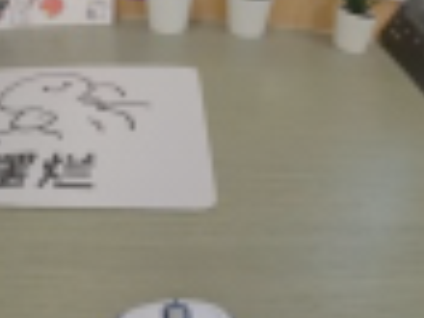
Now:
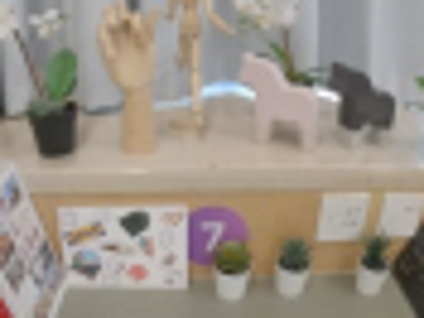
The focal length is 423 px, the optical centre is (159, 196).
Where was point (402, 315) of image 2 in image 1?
[397, 82]
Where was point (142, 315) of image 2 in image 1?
[49, 45]
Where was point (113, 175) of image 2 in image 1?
out of view
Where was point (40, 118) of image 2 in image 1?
out of view
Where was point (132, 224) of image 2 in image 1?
out of view
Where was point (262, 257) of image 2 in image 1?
out of view
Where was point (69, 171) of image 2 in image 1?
out of view
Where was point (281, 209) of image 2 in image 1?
out of view
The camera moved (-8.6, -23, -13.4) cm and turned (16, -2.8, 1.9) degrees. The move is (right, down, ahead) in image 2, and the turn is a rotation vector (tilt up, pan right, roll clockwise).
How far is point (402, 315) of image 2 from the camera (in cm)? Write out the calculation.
In image 1: (397, 82)
Lens distortion: too large to triangulate
Depth: about 61.1 cm
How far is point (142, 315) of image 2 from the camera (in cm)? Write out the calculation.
In image 1: (49, 45)
Lens distortion: too large to triangulate
Depth: about 65.6 cm
